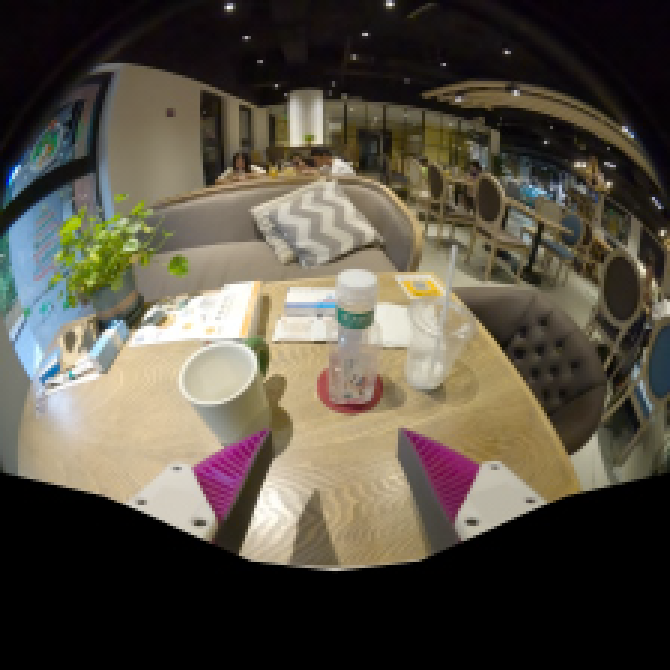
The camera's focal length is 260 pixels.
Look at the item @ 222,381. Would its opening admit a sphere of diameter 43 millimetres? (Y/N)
Y
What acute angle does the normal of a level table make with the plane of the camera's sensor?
Roughly 42°
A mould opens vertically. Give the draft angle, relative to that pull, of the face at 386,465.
Roughly 90°
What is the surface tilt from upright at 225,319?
Roughly 88°
